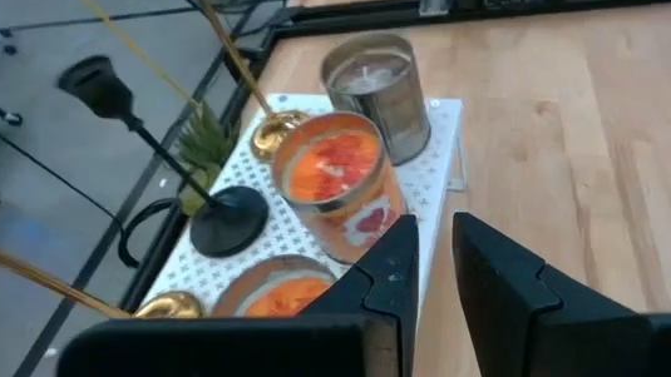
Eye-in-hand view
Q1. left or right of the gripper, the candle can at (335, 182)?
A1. left

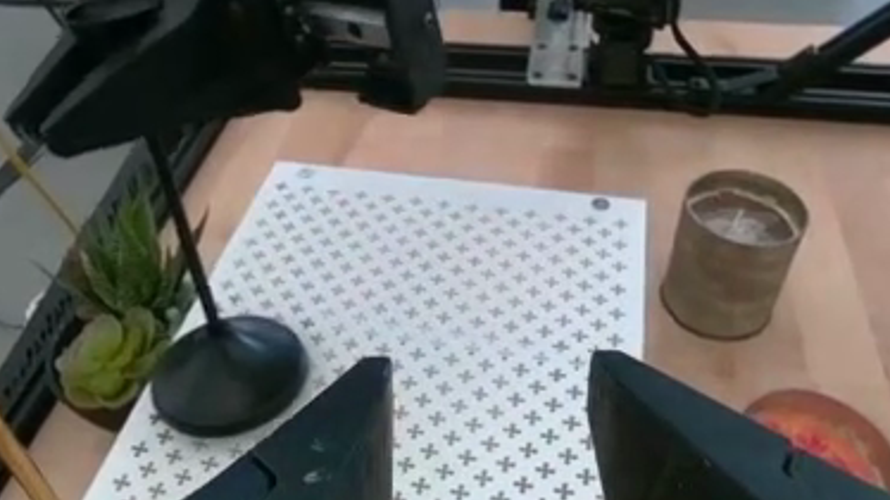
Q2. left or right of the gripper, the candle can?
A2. right

